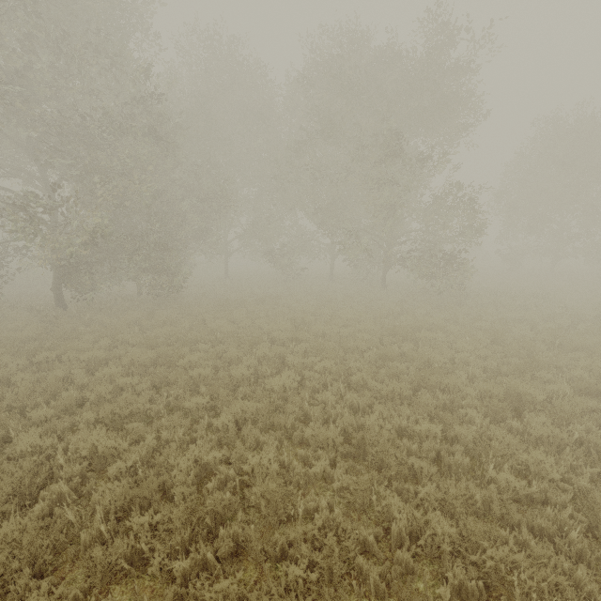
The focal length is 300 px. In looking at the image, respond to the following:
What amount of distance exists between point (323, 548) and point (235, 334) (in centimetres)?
886

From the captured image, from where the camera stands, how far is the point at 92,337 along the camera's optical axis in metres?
11.7

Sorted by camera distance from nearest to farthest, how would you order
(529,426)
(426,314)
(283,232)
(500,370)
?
(529,426)
(500,370)
(426,314)
(283,232)

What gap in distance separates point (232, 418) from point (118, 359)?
20.3 feet

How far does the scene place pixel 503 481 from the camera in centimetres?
459

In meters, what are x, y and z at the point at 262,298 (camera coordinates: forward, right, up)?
(17.64, -2.23, 0.14)

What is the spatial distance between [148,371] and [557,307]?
18.0 metres

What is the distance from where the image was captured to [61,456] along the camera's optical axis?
17.9 ft

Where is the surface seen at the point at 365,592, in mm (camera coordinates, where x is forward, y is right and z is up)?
(3539, 769, -3434)

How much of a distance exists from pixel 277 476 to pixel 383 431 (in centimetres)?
197

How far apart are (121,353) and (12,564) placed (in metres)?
7.53

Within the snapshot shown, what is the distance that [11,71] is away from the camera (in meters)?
11.8

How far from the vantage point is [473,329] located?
12.2 meters

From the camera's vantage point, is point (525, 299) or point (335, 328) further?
point (525, 299)

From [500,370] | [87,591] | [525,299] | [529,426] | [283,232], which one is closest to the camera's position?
[87,591]

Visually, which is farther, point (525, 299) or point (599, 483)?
point (525, 299)

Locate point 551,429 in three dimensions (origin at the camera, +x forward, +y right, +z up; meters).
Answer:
(5.37, 4.49, -2.31)

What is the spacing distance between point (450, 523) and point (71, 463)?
6244 mm

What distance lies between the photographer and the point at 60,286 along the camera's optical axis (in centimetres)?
1653

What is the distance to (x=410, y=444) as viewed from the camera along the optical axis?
545cm

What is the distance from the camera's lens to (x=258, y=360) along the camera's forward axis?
32.7 ft

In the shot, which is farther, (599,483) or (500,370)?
(500,370)

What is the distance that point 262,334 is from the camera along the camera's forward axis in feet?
39.2
